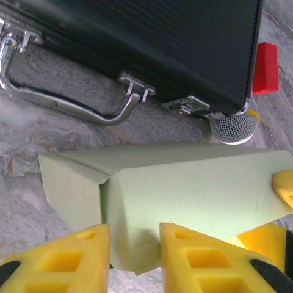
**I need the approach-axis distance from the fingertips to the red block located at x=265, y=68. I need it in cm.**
24.5

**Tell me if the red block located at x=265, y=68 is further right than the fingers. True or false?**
True

